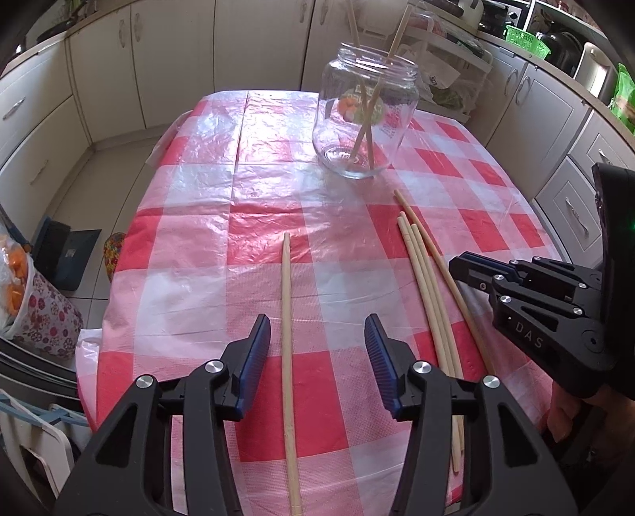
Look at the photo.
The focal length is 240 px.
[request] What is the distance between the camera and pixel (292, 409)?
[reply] ~107 mm
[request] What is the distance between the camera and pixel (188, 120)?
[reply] ~243 mm
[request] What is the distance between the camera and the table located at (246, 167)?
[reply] ~205 mm
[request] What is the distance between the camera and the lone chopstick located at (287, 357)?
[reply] ~123 mm
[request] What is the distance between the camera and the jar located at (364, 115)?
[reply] ~166 mm
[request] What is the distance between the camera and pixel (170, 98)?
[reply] ~759 mm
